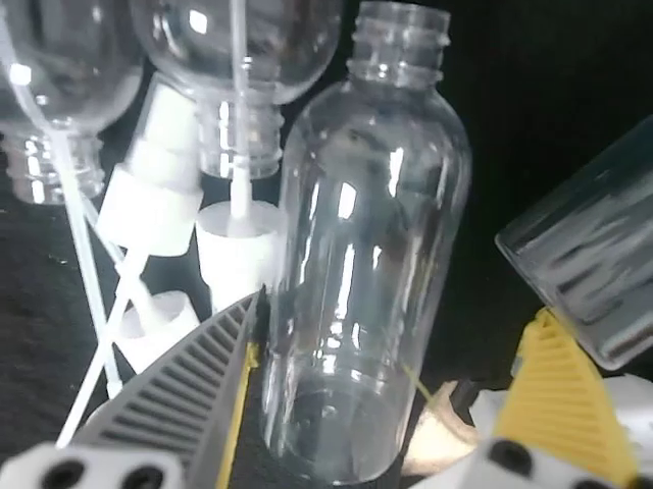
**From the camera's viewpoint, is the spot at pixel [399, 40] closer in than the spot at pixel [222, 292]?**
yes

**From the camera's viewpoint, is the spot at pixel [119, 159] closer in than the spot at pixel [347, 136]?**
no

**From the camera's viewpoint, is the spot at pixel [313, 178] closer in than the spot at pixel [557, 154]?**
yes

**Can you tell how far the spot at pixel [180, 43] is from the camera in cm?**
9.7 cm

